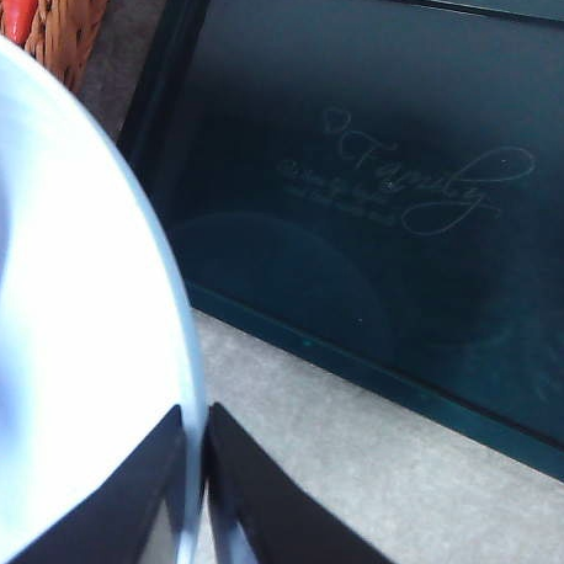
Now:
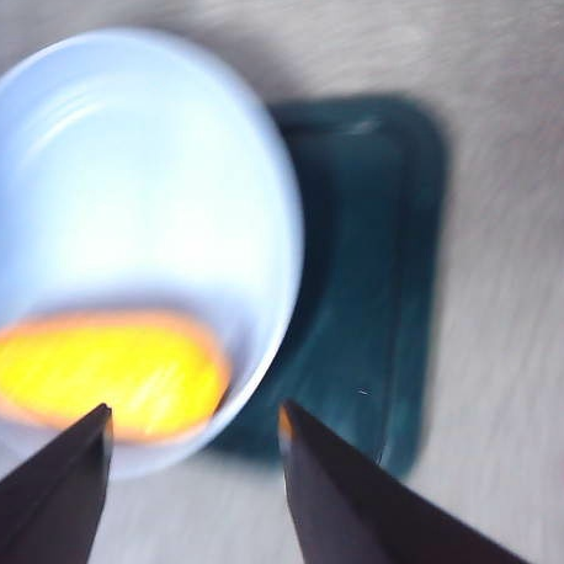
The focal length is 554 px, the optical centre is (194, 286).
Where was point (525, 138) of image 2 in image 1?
out of view
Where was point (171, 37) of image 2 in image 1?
out of view
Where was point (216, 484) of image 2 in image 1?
[426, 438]
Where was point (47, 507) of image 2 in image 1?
on the gripper
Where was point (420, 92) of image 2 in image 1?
out of view
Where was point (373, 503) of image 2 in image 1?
on the gripper
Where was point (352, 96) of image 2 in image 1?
out of view
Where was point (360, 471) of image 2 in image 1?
on the gripper
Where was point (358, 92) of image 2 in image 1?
out of view
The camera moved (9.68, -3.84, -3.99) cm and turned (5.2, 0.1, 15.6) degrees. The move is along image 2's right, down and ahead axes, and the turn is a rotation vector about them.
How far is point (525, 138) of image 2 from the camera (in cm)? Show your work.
In image 1: out of view, so can't triangulate
Estimated depth ≈ 20.2 cm
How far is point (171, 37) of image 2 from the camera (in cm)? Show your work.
In image 1: out of view, so can't triangulate
Estimated depth ≈ 26.9 cm
